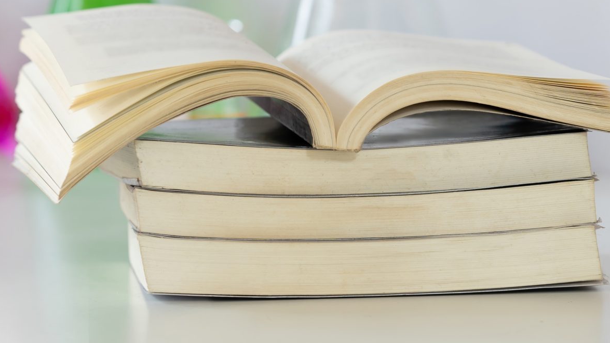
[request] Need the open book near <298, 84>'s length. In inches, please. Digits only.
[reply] 9.4
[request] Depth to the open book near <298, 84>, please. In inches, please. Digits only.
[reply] 26.4
